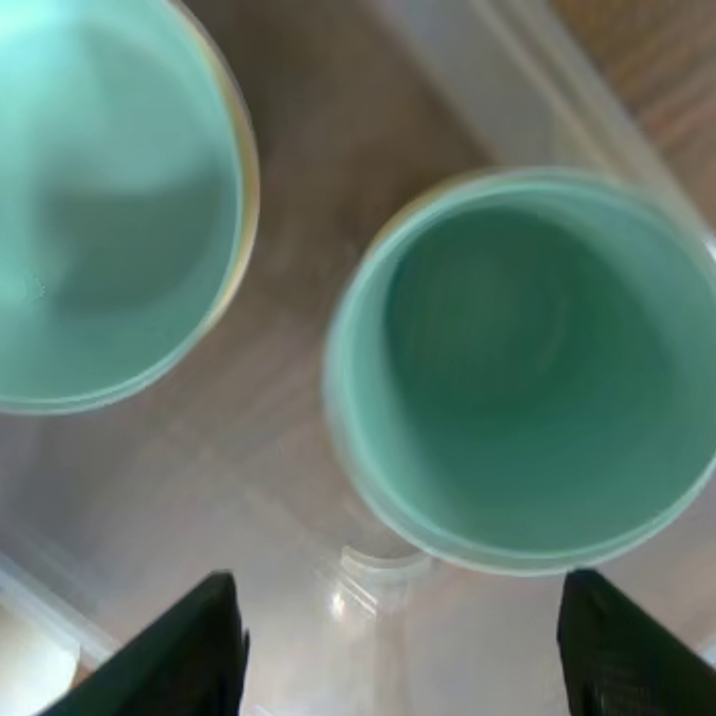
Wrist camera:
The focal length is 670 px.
Are both of these false from the camera's view: 'the teal cup near 537,346 is left of the gripper' and 'the gripper is right of the teal cup near 537,346'?
A: no B: yes
B
If the teal cup near 537,346 were pushed sideways toward the image's nearest edge, would it go left or right?
A: left B: right
B
Measuring x from the photo's centre, increasing to the left, is the container near 86,510's horizontal error negative or positive?
A: positive B: negative
A
